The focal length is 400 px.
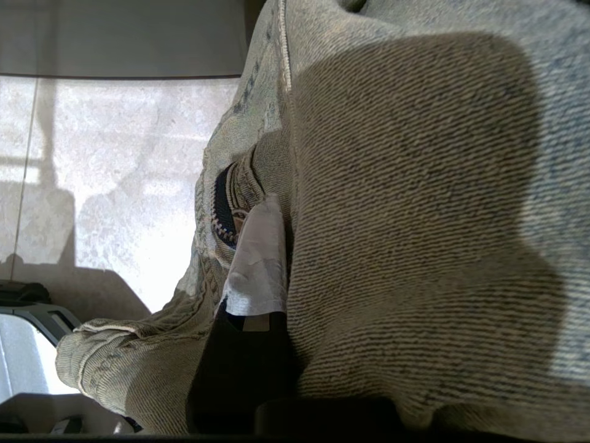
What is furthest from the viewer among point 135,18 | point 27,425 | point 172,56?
point 172,56

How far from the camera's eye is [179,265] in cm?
60.8

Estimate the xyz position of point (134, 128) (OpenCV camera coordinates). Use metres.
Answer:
(-0.253, -0.147, 0.619)

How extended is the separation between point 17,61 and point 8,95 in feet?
0.267

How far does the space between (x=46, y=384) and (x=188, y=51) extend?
436 millimetres

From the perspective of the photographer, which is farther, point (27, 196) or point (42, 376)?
point (27, 196)

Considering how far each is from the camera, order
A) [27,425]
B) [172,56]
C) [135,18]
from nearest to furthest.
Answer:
[27,425]
[135,18]
[172,56]

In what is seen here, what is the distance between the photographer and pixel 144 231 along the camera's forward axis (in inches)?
23.89

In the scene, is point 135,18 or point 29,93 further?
point 29,93

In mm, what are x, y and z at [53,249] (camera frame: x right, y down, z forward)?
(-367, 42, 590)

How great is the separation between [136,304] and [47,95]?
357 millimetres

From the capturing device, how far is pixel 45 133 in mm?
604

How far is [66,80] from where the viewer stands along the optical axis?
61.0 cm

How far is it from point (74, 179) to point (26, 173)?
74 mm

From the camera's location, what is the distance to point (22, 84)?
60.6cm

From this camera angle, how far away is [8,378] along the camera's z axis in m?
0.343

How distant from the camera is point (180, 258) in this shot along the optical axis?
0.610 metres

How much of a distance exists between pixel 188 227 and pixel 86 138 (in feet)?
0.697

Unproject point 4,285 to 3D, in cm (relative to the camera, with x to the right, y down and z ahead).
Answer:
(-37.5, 8.2, 49.6)

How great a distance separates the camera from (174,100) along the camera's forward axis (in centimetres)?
63.0

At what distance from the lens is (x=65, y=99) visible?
0.611 meters

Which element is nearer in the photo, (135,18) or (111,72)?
(135,18)

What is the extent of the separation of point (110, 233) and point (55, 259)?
0.296 feet
